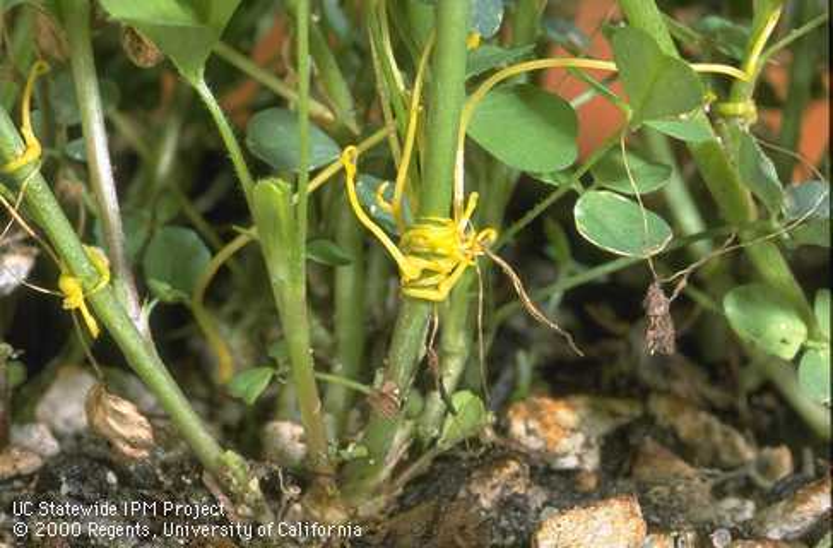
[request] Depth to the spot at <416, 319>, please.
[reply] Looks like 0.180 m.
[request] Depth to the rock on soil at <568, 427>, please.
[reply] Looks like 0.215 m.
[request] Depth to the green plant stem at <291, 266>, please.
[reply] Looks like 0.176 m.
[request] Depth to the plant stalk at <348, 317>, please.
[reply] Looks like 0.206 m.
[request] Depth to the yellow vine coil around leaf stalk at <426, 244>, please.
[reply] Looks like 0.170 m.
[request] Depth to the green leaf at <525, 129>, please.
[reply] Looks like 0.179 m.
